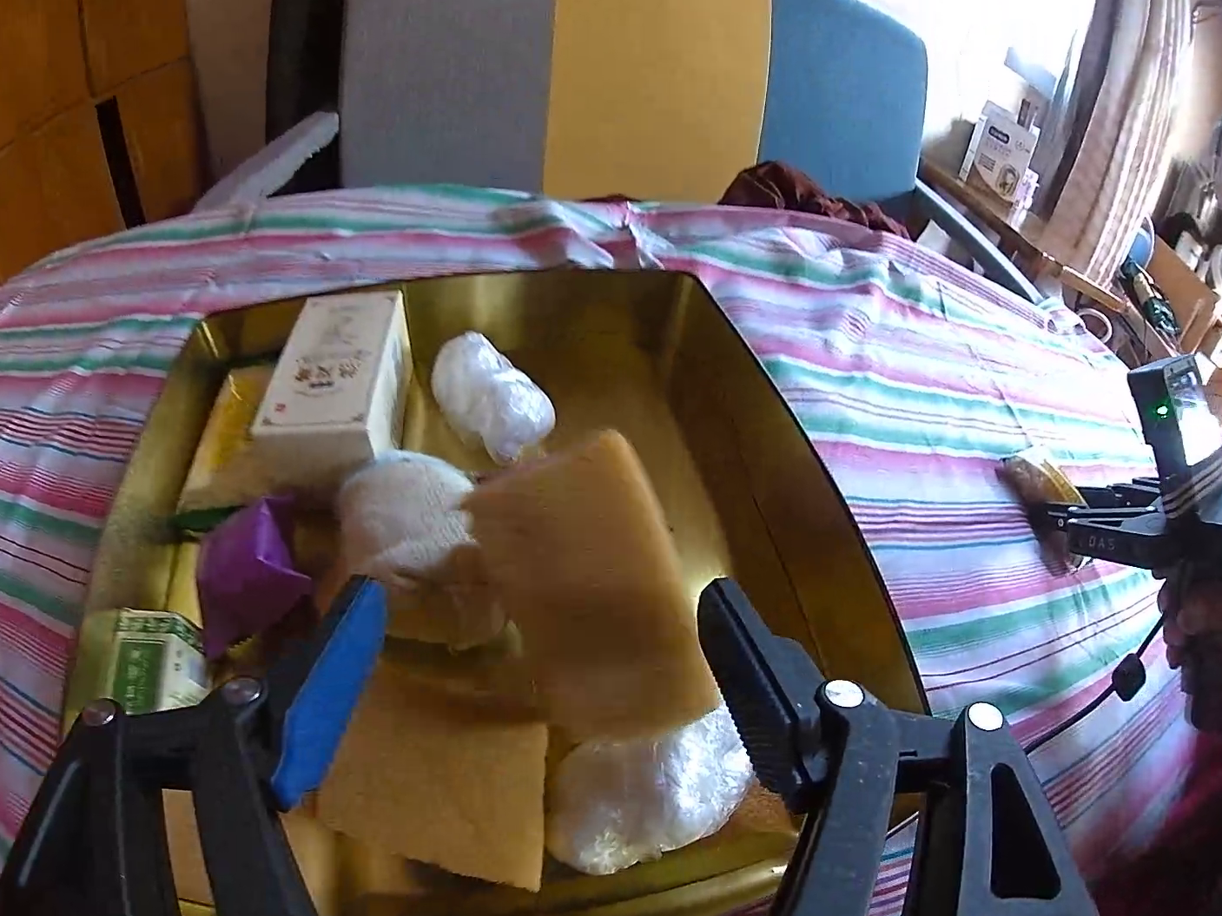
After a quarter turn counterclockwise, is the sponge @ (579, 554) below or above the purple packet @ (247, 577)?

above

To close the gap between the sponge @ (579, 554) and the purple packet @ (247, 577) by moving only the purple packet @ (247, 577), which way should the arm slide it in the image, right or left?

right

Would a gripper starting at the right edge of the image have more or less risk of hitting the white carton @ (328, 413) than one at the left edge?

less

